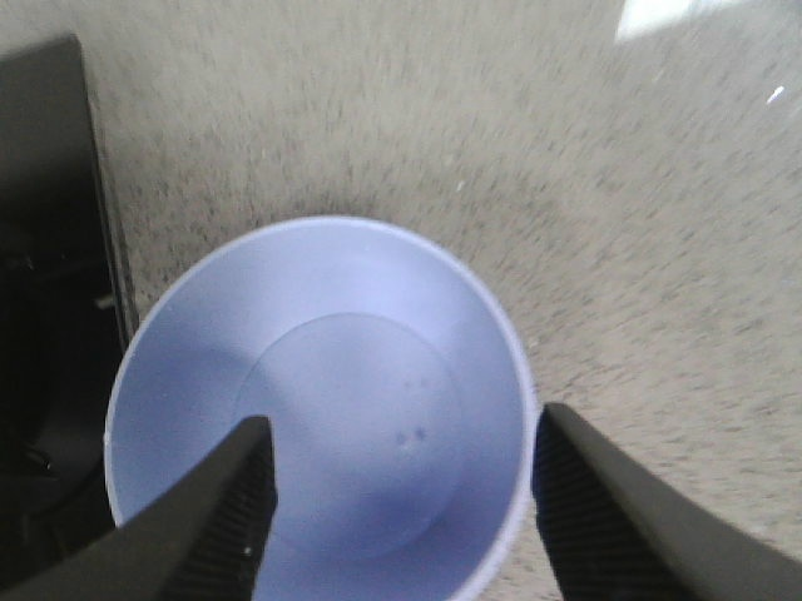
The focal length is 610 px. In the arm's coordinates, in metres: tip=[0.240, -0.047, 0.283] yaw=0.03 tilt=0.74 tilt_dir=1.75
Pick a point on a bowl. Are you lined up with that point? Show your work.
Bowl: at (326, 349)
Going straight down, the gripper lands at: (457, 489)
Error right in the image ≈ -0.056 m
Error up in the image ≈ 0.064 m
Image right, in the arm's axes = (cos(yaw), sin(yaw)) = (cos(0.03), sin(0.03)) = (1.000, 0.030)
Image up, in the arm's axes = (-sin(yaw), cos(yaw)) = (-0.030, 1.000)
Move = error right × image right + error up × image up = -0.056 × (1.000, 0.030) + 0.064 × (-0.030, 1.000) = (-0.058, 0.062) m
Target = tip + move = (0.240, -0.047) + (-0.058, 0.062) = (0.182, 0.015) m
Distance to move = √((-0.058)² + 0.062²) = 0.085 m
Lined up (within 0.02 m)? 0.085 ≥ 0.02, so no
